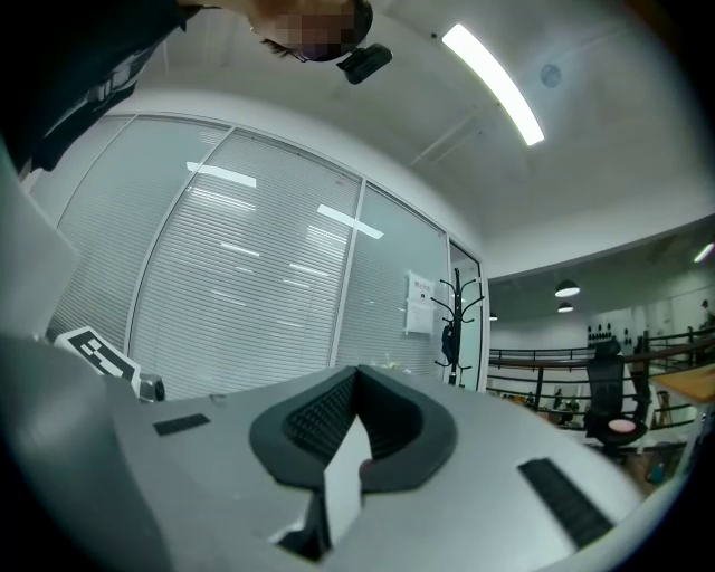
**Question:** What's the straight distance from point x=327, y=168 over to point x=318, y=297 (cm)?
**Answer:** 111.6 cm

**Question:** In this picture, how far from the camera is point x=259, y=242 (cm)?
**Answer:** 86.5 cm

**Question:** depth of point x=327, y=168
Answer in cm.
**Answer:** 127.4 cm

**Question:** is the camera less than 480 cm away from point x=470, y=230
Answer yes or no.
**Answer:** Yes

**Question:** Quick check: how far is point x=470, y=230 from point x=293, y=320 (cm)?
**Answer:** 280.4 cm

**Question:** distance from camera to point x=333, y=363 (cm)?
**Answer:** 88.6 cm

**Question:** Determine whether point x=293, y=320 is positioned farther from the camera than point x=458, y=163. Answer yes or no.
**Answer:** No

